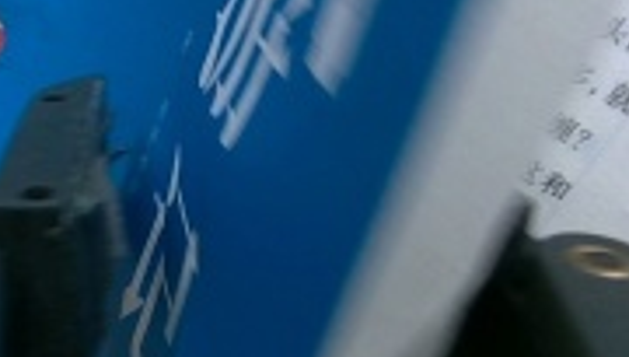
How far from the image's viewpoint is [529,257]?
0.081 meters

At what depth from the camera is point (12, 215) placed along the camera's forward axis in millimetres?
76

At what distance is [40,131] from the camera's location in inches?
3.71

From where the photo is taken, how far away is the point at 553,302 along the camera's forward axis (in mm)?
74

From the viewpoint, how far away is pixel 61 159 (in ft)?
0.284

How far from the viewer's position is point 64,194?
0.259ft

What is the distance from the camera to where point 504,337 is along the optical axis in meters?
0.082

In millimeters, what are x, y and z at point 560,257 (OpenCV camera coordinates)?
(24, 8, 80)

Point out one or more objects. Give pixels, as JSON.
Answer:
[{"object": "blue cover", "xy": [218, 5]}]

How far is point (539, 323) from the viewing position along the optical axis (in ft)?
0.247
